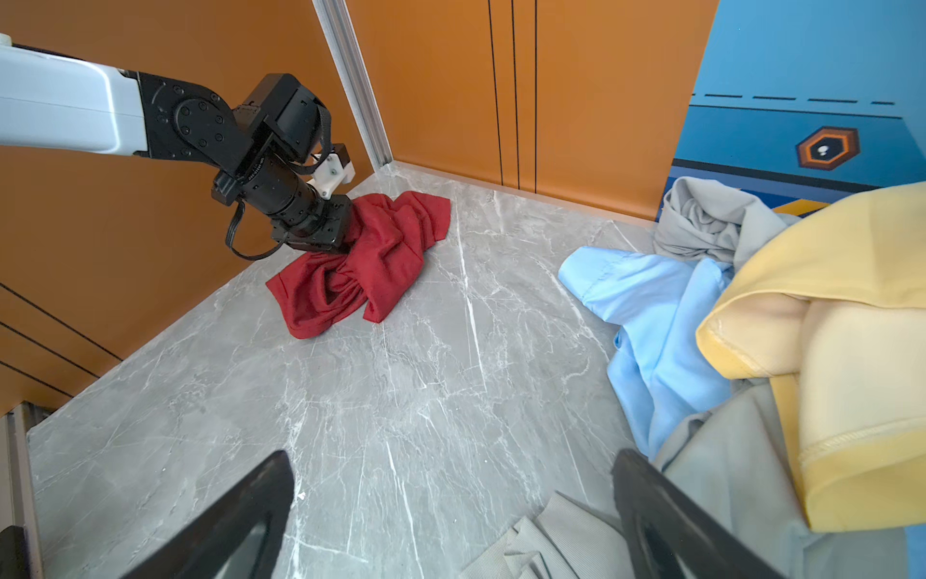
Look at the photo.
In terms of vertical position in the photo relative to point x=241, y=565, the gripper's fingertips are further up.
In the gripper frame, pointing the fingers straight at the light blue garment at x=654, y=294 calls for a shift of 208mm to the right and 73mm down.
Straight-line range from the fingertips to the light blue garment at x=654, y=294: 314mm.
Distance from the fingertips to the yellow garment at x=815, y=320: 274mm.
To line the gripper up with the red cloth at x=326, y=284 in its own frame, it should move 175mm to the left and 126mm down.
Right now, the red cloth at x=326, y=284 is 412mm from the gripper tips.
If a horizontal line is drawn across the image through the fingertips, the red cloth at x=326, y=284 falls above it.
